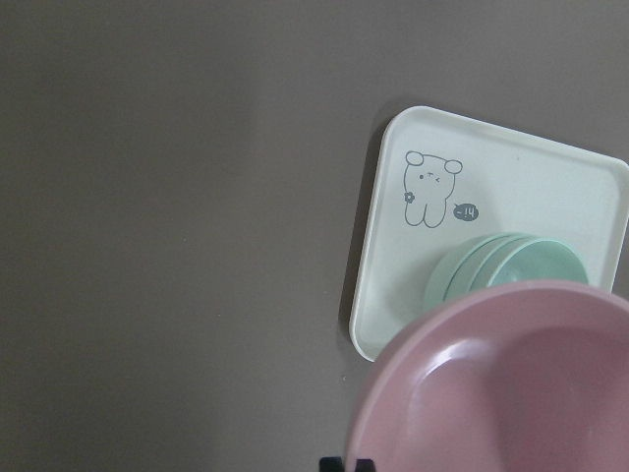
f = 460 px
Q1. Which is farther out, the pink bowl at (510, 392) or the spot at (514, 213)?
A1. spot at (514, 213)

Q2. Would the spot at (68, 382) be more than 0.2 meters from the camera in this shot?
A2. Yes.

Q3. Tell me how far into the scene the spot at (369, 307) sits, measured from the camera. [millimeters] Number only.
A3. 398

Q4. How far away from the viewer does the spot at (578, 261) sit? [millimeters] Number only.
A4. 363

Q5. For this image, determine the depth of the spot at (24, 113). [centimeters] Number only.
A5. 28.6

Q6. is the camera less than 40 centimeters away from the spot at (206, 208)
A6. Yes.

